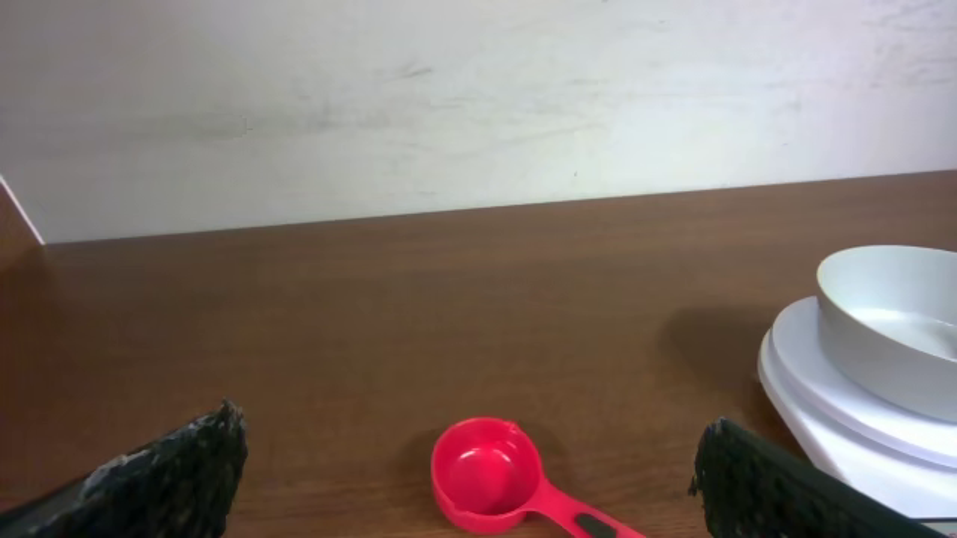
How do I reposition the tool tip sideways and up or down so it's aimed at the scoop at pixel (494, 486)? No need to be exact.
9 millimetres to the right and 155 millimetres down in the gripper frame.
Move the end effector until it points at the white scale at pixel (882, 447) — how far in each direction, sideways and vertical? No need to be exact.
Correction is 211 millimetres to the right and 121 millimetres down.
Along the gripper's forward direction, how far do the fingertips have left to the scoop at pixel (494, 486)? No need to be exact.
About 118 millimetres.
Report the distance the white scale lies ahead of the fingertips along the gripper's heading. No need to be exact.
114 millimetres ahead.
